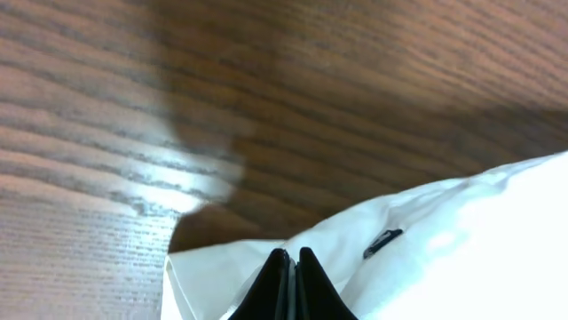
depth at the spot at pixel (121, 44) - 0.110 m.
farther-by the spot at pixel (418, 124) vs the spot at pixel (42, 211) - 0.025 m.
measured distance the spot at pixel (418, 124) to the spot at pixel (248, 200) - 0.097 m.
dist the spot at pixel (212, 279) to the spot at pixel (350, 214) - 0.081 m.
the spot at pixel (56, 240) z-depth - 0.131 m.
the spot at pixel (350, 214) depth - 0.161 m.
measured depth of the spot at pixel (248, 200) - 0.144 m.
